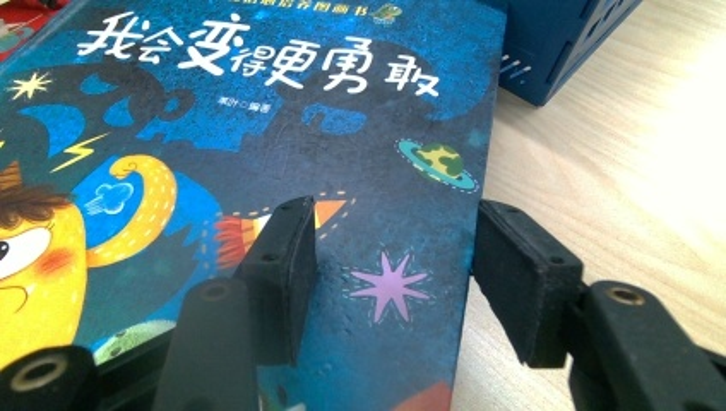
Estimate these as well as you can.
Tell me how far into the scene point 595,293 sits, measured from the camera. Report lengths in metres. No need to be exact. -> 0.06 m.
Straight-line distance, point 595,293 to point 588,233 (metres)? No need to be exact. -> 0.12 m.
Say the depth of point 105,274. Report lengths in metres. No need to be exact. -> 0.09 m.
